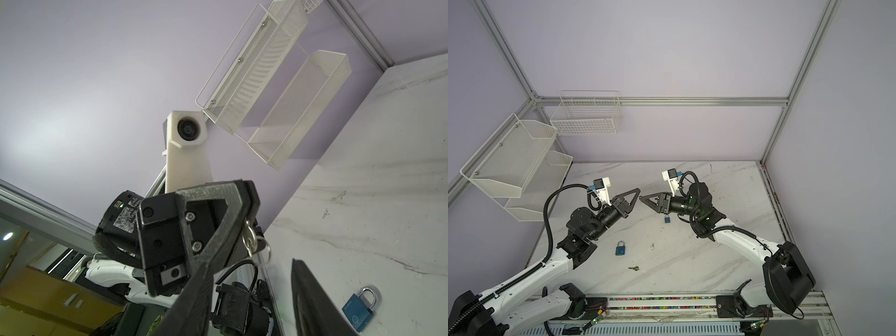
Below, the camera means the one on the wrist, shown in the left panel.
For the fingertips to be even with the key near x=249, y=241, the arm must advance 19 millimeters.
